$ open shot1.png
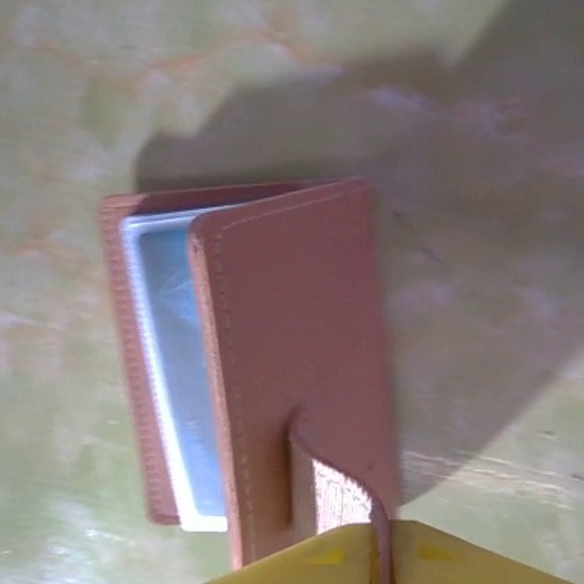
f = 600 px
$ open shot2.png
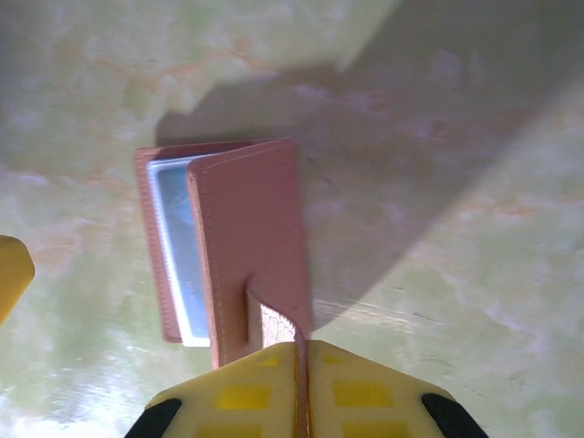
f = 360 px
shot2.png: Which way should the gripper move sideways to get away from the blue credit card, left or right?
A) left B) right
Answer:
B)
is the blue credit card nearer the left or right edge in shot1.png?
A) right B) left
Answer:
B)
